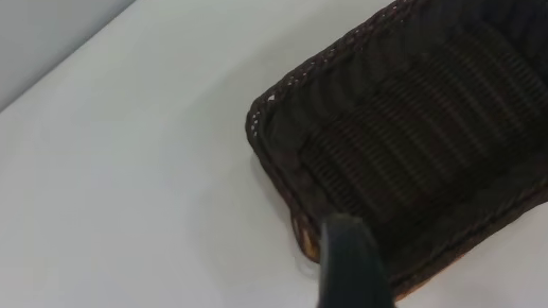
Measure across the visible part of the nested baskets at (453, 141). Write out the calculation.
Real span ≈ 20.3 cm
Edge pixels: (372, 16), (507, 223)
Span in pixels = √((507 - 372)² + (223 - 16)²) = 247 px
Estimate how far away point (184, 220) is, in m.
0.683
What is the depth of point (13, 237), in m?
0.704
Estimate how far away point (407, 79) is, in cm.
62.7
